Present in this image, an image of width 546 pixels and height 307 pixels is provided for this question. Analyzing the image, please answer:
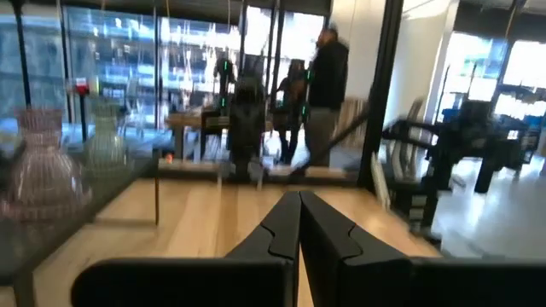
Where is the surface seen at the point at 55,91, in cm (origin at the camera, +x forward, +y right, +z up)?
(412.2, -330.1, 97.6)

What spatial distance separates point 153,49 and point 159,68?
286 mm

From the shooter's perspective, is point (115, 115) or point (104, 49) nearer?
point (115, 115)

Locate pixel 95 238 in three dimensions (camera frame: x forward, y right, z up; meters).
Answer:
(0.462, -0.303, -0.138)

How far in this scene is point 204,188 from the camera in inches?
28.78

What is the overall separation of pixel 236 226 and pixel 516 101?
14.734ft

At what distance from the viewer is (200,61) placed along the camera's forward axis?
4.129m

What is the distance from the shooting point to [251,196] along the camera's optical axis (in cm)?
70.2

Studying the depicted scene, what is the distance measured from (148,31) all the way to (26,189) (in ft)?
14.718

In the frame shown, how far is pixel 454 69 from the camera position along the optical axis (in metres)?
3.585

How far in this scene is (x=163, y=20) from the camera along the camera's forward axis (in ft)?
13.046

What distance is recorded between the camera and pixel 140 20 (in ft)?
13.022

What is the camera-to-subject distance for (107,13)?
3.933 m

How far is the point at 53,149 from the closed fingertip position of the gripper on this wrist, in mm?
270

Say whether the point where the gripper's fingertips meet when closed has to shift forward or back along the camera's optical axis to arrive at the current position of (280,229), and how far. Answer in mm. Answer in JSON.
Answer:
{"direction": "back", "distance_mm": 38}

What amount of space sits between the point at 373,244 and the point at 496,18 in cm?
469.4

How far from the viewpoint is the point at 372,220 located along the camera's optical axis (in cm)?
63.4

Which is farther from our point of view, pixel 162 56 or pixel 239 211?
pixel 162 56

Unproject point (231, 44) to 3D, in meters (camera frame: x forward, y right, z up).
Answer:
(4.074, -0.637, 1.650)

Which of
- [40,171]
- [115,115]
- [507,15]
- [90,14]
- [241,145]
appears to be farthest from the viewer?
[90,14]

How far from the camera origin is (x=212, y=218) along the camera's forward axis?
0.571 meters

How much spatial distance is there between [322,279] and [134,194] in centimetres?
67.2

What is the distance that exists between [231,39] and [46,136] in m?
4.187

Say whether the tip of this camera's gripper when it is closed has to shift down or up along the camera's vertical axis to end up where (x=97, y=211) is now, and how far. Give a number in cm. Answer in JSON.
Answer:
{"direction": "down", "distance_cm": 3.7}

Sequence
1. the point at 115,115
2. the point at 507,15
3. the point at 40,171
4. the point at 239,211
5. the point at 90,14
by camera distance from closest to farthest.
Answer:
the point at 40,171 → the point at 115,115 → the point at 239,211 → the point at 507,15 → the point at 90,14

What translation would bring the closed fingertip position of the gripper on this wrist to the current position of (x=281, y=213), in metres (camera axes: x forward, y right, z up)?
(-0.027, -0.008, 0.002)

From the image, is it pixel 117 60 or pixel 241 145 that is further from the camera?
pixel 117 60
